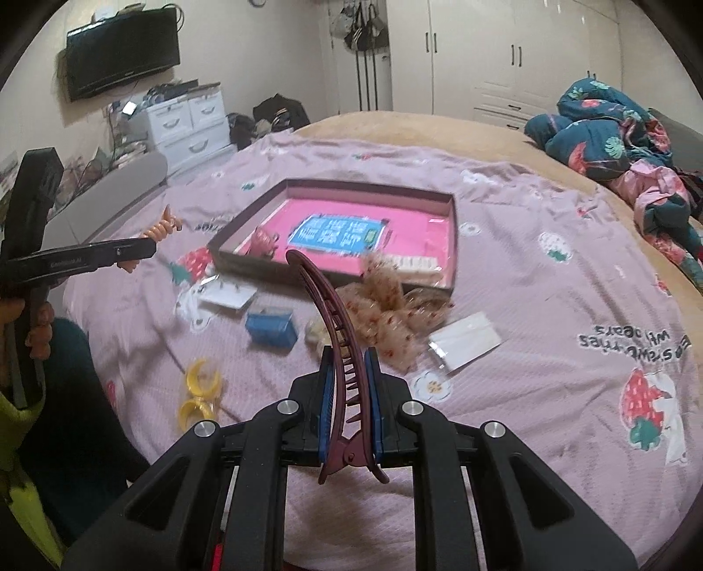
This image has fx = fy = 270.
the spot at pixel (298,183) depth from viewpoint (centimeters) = 46
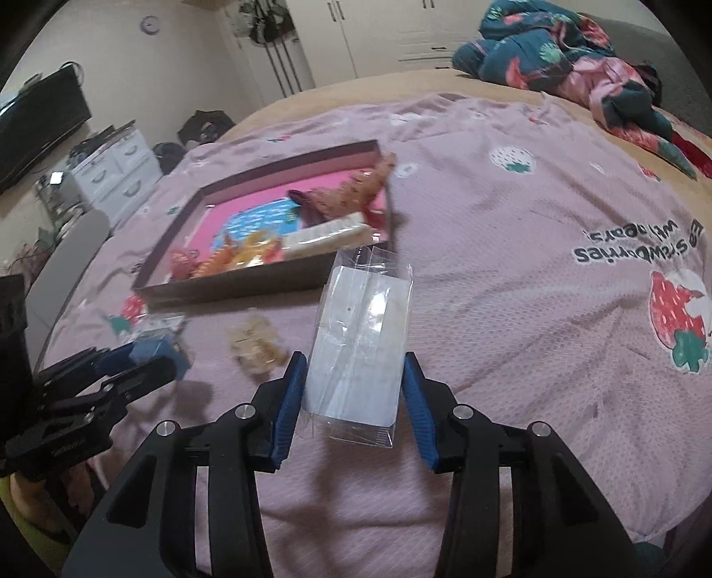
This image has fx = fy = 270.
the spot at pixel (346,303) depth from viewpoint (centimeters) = 12
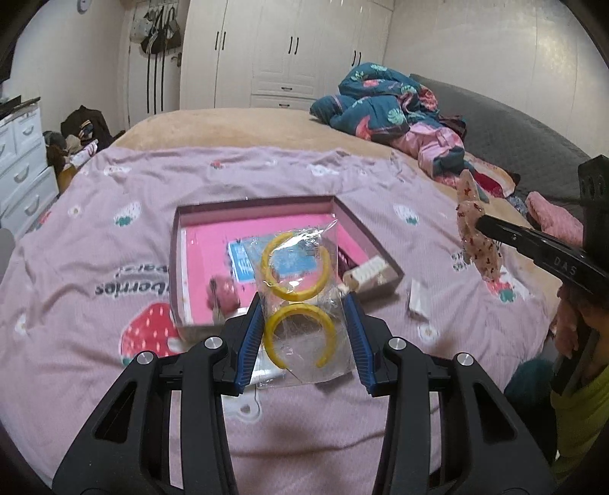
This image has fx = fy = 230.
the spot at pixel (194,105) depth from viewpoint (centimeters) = 202
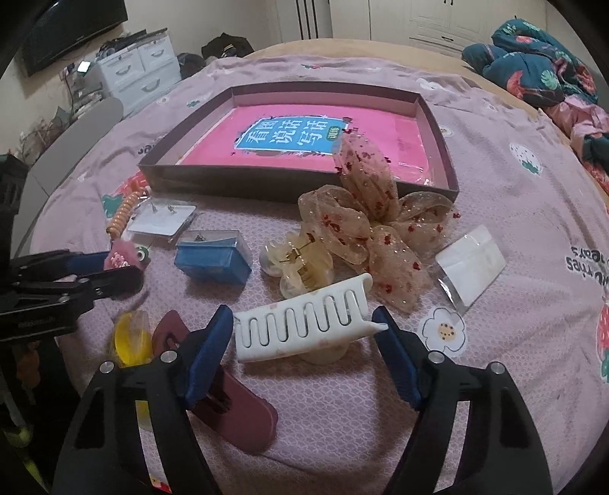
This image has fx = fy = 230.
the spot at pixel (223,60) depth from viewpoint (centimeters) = 58
